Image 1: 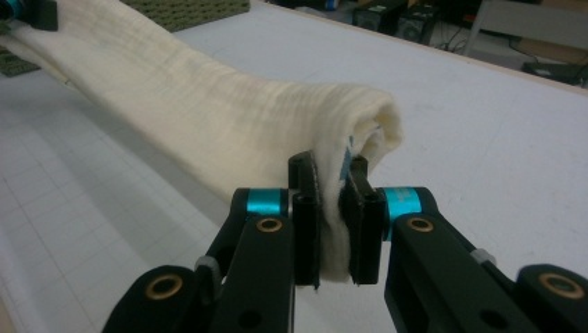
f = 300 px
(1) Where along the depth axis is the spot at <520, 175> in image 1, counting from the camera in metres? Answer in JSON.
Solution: {"answer_m": 0.240}
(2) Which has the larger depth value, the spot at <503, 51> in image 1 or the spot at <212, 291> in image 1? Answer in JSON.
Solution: {"answer": "spot at <503, 51> in image 1"}
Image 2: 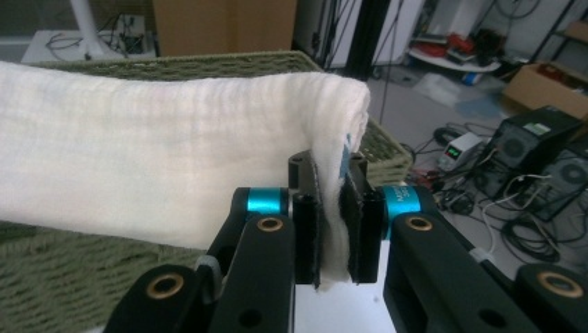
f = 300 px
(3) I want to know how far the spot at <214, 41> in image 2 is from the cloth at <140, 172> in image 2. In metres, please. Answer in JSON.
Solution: {"answer_m": 1.658}
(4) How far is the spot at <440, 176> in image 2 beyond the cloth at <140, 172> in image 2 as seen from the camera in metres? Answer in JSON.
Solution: {"answer_m": 1.295}
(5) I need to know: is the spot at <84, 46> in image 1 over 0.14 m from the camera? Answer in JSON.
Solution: {"answer": true}
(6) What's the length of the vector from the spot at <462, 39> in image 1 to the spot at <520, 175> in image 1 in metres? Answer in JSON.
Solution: {"answer_m": 2.373}
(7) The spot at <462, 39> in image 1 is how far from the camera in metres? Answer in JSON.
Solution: {"answer_m": 2.159}
